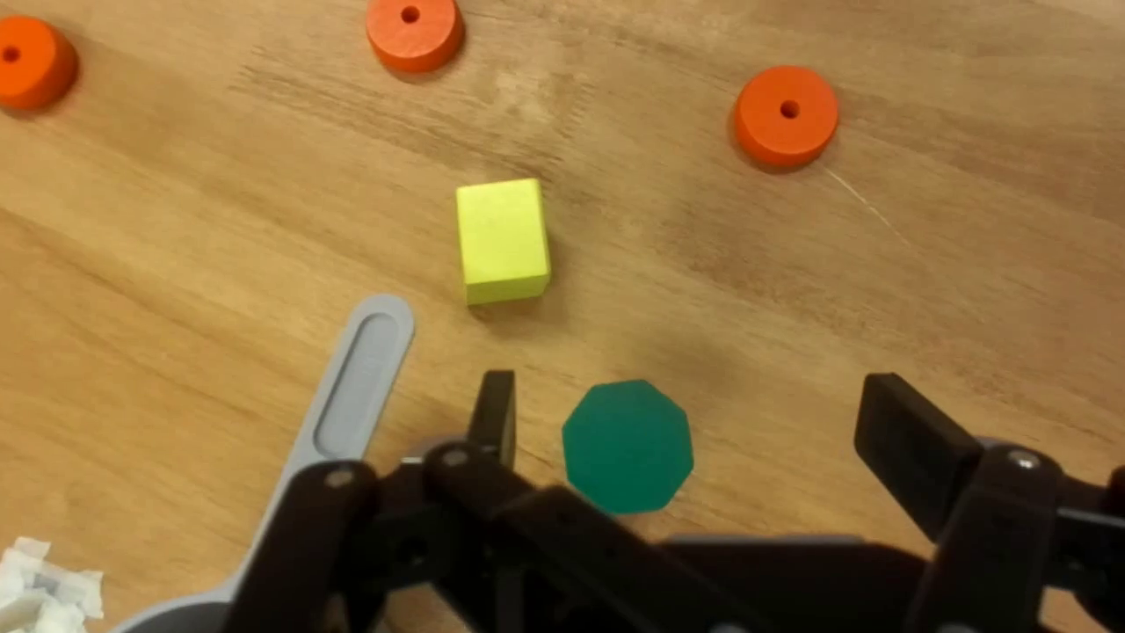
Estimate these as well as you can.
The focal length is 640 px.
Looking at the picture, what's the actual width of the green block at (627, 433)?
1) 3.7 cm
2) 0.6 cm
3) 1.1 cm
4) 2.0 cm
1
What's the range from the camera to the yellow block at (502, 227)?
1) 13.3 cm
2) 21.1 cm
2
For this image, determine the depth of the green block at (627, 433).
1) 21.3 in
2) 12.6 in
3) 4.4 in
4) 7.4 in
4
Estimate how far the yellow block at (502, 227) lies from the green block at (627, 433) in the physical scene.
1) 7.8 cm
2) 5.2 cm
1
